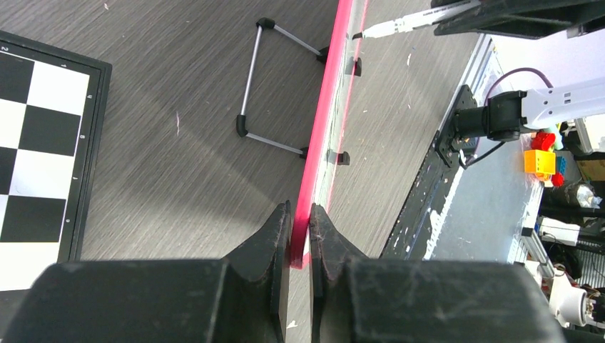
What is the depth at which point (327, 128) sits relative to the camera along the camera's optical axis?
0.135 metres

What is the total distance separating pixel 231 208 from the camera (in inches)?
14.25

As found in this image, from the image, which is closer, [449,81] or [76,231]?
[76,231]

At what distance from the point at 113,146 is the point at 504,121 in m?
0.617

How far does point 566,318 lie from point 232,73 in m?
1.199

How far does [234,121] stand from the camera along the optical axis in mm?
365

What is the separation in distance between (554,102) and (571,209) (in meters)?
3.167

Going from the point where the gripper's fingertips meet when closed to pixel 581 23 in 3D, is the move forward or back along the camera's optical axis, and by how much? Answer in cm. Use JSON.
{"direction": "forward", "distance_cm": 3.7}

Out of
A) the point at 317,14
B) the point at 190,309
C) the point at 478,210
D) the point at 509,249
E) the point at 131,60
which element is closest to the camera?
the point at 190,309

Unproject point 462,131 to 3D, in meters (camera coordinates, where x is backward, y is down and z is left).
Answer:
(-0.646, -0.088, -0.338)

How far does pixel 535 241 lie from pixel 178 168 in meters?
1.011

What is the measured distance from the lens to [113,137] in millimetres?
290

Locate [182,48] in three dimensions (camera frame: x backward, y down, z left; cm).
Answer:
(-33.0, -13.5, 12.9)

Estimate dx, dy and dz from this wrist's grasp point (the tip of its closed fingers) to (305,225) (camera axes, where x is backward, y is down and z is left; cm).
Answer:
(2.6, 0.3, -0.4)

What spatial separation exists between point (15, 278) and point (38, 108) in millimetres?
132

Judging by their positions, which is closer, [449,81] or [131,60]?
[131,60]

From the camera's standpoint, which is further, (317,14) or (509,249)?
(509,249)

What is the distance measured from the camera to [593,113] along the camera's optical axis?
1.497ft

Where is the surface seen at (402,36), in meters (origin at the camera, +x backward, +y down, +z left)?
(-0.567, -0.252, -0.186)

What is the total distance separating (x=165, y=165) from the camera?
0.318 m

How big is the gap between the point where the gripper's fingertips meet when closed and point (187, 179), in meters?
0.219

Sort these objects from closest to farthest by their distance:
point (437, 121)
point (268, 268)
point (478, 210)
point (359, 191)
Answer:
point (268, 268) < point (359, 191) < point (437, 121) < point (478, 210)

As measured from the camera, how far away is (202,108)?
34.2 centimetres

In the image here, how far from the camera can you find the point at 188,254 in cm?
33.1

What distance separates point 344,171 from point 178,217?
24.9cm

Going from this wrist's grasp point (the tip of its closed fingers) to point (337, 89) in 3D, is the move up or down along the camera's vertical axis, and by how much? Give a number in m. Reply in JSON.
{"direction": "up", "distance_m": 0.056}

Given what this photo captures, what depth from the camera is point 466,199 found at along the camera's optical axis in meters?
0.699
